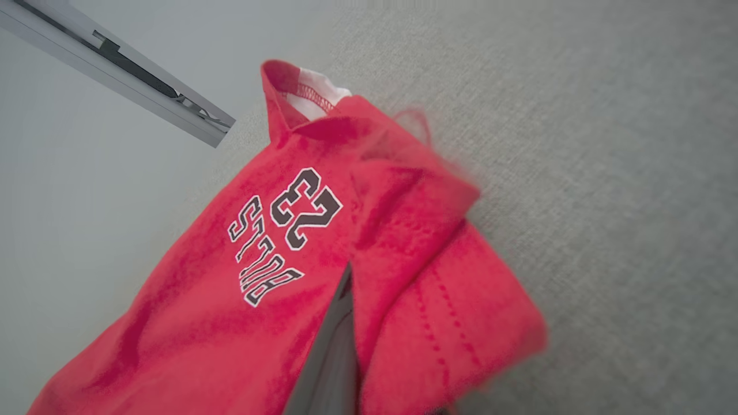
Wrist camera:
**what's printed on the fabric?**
BULLS and the number 23

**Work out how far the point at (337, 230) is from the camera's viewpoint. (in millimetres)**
113 millimetres.

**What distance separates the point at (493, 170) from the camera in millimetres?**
97 millimetres.

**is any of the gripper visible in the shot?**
yes, at the bottom edge

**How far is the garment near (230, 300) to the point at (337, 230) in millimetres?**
59 millimetres.

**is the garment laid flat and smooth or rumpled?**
rumpled, partly folded over

